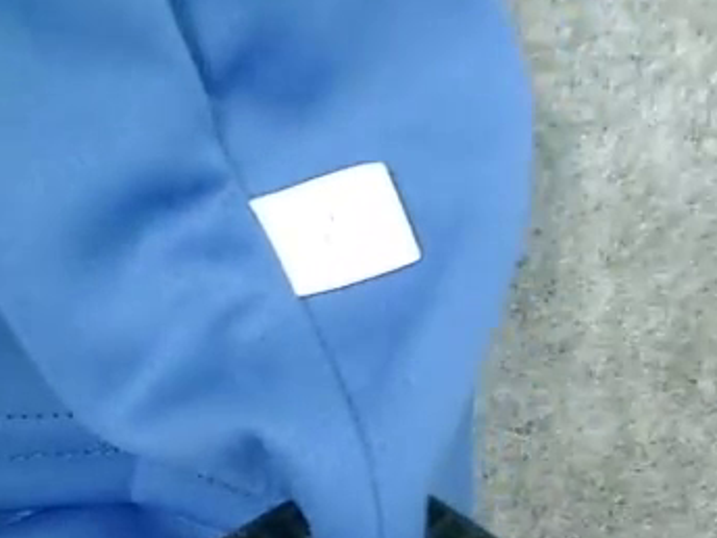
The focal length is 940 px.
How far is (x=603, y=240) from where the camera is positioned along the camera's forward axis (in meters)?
0.179

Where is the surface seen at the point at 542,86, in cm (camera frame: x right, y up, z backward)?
(3.3, 3.3, -17.1)

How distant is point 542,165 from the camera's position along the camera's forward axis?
17.5cm

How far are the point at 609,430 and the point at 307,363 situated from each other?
8.7cm

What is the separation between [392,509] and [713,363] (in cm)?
9.7

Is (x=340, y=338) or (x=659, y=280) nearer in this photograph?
(x=340, y=338)

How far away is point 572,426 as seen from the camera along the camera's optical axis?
188 mm

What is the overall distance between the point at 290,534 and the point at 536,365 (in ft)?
0.265

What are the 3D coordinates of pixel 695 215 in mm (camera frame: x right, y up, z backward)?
(65, 10, -180)

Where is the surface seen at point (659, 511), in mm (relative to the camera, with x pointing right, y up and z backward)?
(65, -52, -195)

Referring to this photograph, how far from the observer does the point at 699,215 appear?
0.181 m

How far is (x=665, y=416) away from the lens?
0.190m

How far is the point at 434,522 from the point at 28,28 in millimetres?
85

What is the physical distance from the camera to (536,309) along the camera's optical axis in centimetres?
18.1

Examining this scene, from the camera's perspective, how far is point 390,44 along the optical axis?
13.2 centimetres

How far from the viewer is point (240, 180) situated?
134mm

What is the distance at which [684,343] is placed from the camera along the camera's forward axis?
0.186 meters

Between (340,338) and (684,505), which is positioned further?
(684,505)

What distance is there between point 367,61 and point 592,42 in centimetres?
5.7

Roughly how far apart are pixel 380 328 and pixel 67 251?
0.044 meters
